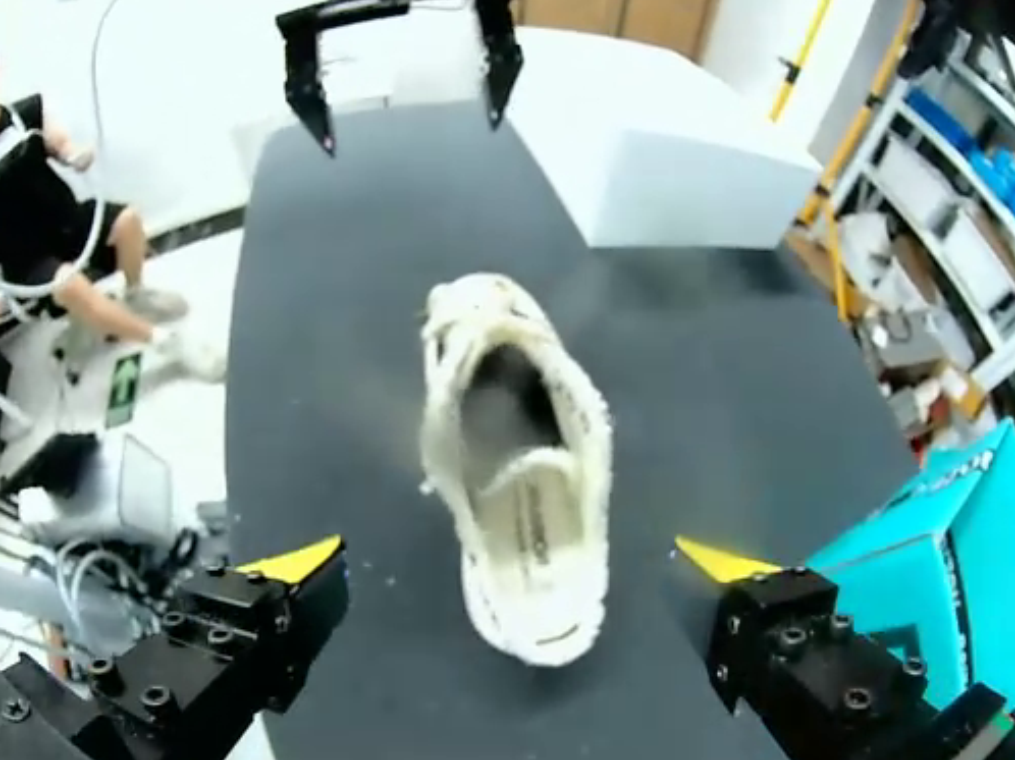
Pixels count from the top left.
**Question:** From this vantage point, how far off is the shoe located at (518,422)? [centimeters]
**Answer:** I'd say 31.1 centimeters.

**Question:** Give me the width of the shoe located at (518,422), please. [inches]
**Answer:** Somewhere near 3.5 inches.

